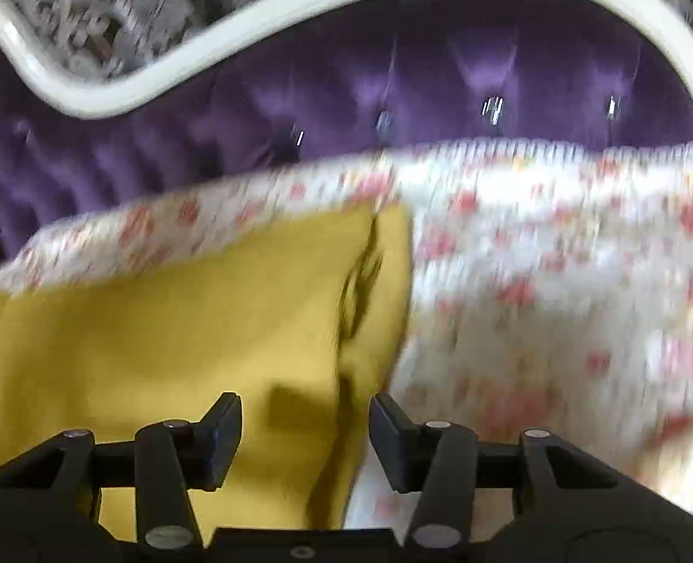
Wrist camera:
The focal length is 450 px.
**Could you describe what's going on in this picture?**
A dark two-fingered gripper reaches in from the bottom of the view over what looks like a bed. A mustard-yellow cloth lies on top of white fabric with a reddish flower print. Behind it is a tufted purple headboard with a curved white frame, and the whole picture is a little blurry.

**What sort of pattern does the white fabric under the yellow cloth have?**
A pink and red floral print

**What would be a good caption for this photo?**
A robot gripper hovers over a mustard-yellow cloth on a flowery bed.

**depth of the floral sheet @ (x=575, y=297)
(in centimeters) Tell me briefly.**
I'd say 21.5 cm.

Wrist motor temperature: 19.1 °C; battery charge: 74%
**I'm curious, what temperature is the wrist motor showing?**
The wrist motor temperature reads 19.1 °C.

